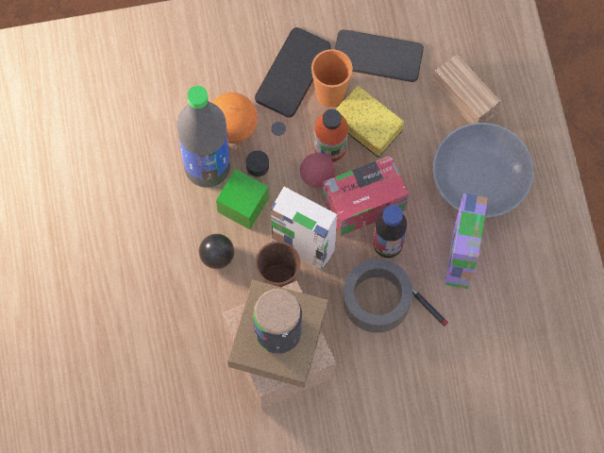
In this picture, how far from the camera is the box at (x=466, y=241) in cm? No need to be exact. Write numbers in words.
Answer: two hundred sixty-three centimetres
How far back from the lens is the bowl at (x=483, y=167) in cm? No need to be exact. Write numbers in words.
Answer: two hundred eighty-four centimetres
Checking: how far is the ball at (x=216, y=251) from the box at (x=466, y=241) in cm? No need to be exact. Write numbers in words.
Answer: forty centimetres
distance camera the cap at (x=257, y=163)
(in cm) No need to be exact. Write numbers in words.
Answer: two hundred eighty-two centimetres
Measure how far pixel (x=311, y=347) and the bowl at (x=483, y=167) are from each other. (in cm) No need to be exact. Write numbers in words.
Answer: forty-six centimetres
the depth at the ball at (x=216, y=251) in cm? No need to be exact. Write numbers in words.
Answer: two hundred seventy-four centimetres
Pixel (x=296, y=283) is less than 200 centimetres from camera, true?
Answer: no
